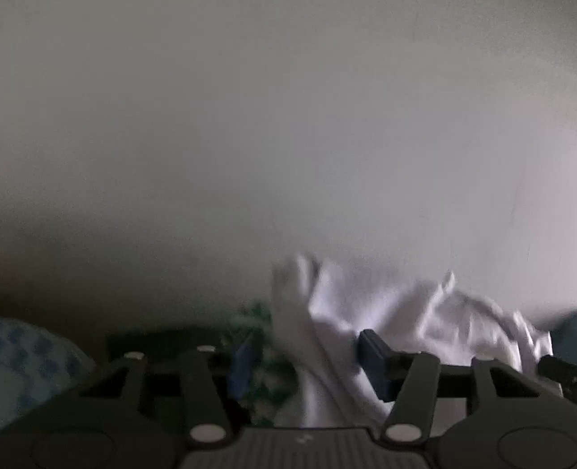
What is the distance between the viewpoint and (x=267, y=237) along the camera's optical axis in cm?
31.4

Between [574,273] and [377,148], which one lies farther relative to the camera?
[574,273]

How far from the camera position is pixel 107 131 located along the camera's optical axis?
248 millimetres

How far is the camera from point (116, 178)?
10.59 inches

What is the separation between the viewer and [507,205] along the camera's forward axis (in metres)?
0.328

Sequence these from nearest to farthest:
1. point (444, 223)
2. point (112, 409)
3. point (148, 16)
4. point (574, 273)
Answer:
point (112, 409) → point (148, 16) → point (444, 223) → point (574, 273)

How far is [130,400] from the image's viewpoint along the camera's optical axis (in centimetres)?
6.8

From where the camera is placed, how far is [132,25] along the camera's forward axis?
208mm

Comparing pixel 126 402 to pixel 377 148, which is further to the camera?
pixel 377 148

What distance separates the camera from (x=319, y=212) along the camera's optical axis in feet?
1.016

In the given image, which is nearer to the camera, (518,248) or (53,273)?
(53,273)

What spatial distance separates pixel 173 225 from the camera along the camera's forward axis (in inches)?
11.71

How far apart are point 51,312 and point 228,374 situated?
35.7 cm

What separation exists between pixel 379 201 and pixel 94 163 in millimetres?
270

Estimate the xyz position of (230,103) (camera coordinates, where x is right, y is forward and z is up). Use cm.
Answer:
(-4.8, 25.3, 10.6)

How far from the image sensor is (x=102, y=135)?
0.249 m

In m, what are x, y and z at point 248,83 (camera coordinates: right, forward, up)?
(-0.033, 0.247, 0.121)

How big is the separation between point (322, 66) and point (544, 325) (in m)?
0.564

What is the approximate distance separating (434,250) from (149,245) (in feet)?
0.989

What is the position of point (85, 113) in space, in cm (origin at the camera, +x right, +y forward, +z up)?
(-17.7, 23.7, 10.8)

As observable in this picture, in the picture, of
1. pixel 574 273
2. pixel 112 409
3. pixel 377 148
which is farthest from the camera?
pixel 574 273

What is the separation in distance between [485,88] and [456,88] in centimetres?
3.6

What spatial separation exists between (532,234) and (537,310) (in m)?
0.177
